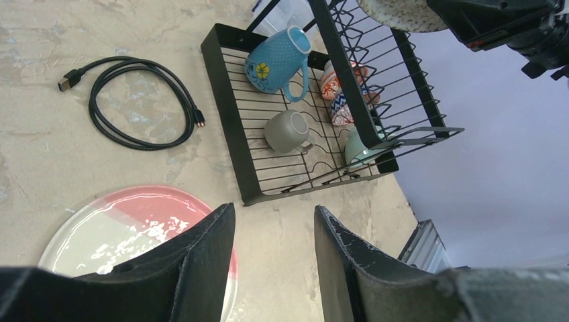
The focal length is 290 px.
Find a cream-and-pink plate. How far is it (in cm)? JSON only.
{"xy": [145, 214], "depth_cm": 34.3}
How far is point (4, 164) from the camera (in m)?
0.28
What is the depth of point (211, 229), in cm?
10.4
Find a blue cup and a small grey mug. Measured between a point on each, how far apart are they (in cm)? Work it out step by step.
Blue cup: pixel (277, 58), depth: about 46.9 cm
Small grey mug: pixel (287, 127), depth: about 46.4 cm
Difference in the image plane: about 11.4 cm
Depth difference = 46.9 - 46.4 = 0.5 cm
Distance = sqrt(difference in the image plane^2 + depth difference^2) = sqrt(11.4^2 + 0.5^2) = 11.4 cm
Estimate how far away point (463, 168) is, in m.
0.74
